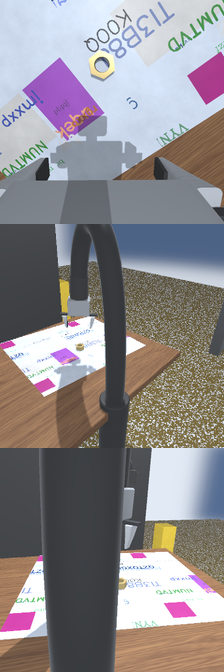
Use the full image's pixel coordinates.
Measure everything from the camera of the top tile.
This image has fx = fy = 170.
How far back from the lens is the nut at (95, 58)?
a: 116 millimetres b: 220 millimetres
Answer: b
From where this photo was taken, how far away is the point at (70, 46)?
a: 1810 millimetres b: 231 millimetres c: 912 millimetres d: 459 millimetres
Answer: b
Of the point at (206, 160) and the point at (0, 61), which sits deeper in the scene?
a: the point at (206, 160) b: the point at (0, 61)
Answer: a
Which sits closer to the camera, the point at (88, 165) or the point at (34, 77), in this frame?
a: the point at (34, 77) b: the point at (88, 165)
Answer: a
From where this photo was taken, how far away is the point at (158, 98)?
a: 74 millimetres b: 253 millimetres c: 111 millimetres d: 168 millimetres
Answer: b
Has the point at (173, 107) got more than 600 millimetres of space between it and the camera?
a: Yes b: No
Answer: b
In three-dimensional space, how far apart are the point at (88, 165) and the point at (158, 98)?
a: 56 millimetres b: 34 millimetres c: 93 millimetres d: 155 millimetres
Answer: d
